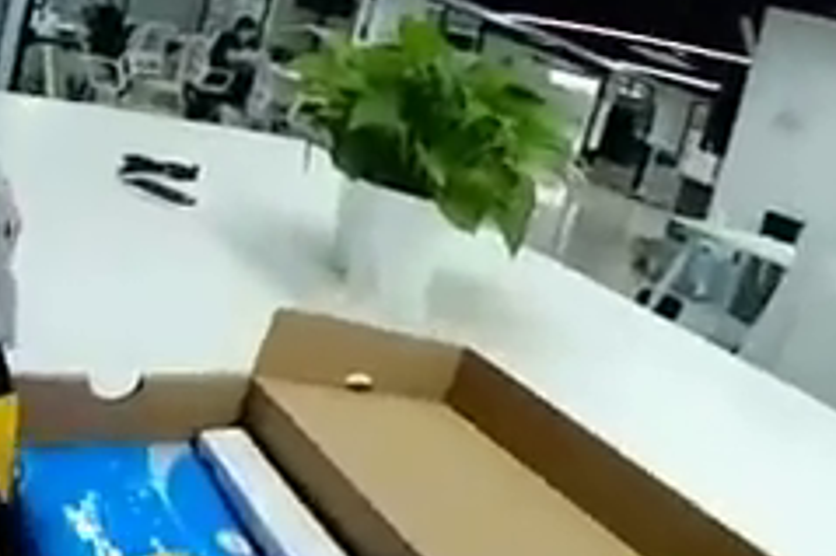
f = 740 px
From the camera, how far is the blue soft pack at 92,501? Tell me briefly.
It's roughly 28.7 cm from the lens.
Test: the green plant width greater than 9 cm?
yes
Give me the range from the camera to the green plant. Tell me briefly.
83.3 cm, roughly.
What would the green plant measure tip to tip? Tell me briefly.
I make the green plant about 32.0 cm.
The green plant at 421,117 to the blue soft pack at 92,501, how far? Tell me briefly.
I'd say 62.6 cm.
